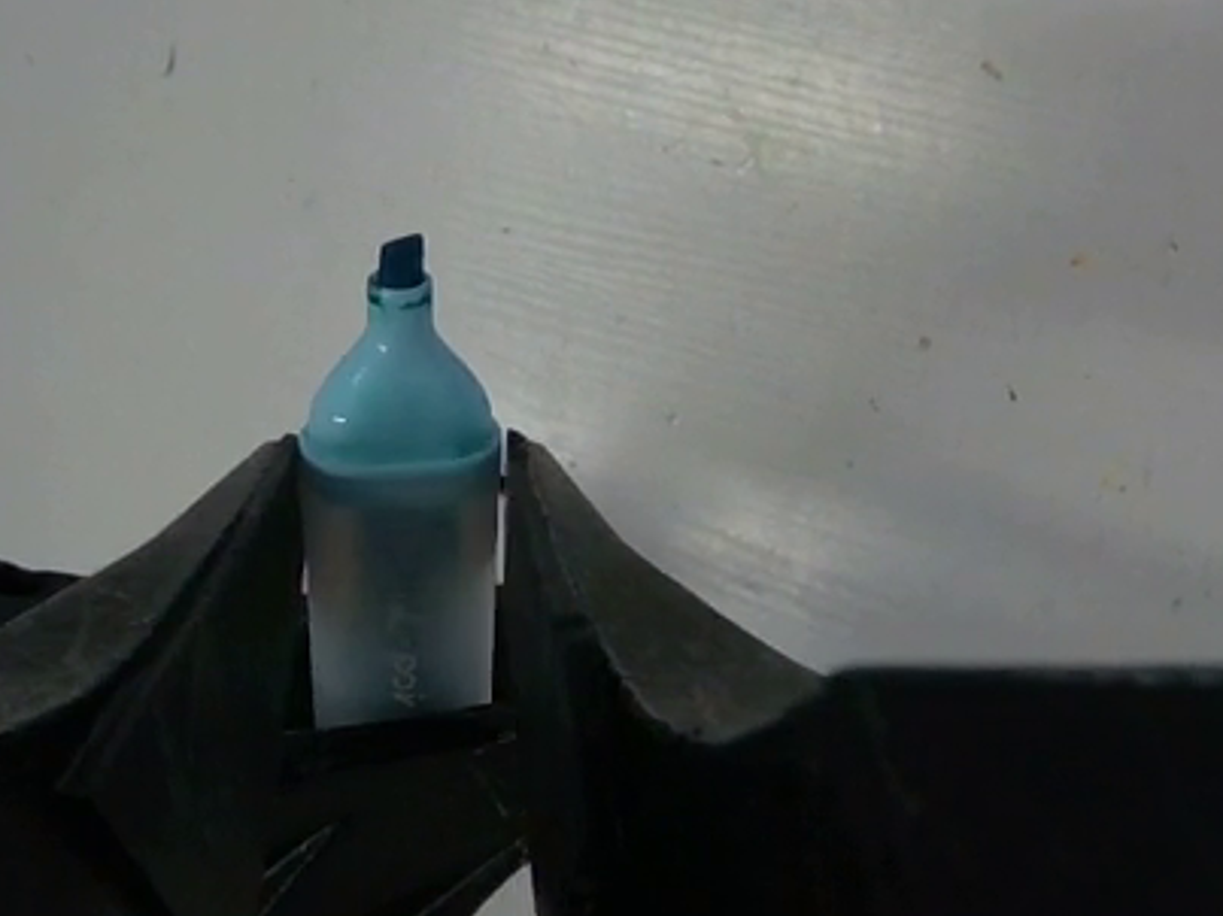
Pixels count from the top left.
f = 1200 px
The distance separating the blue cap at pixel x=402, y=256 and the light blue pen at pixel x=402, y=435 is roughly 2.1 cm.
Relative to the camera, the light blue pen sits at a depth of 13.8 cm.
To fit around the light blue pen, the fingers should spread 2.3 cm.
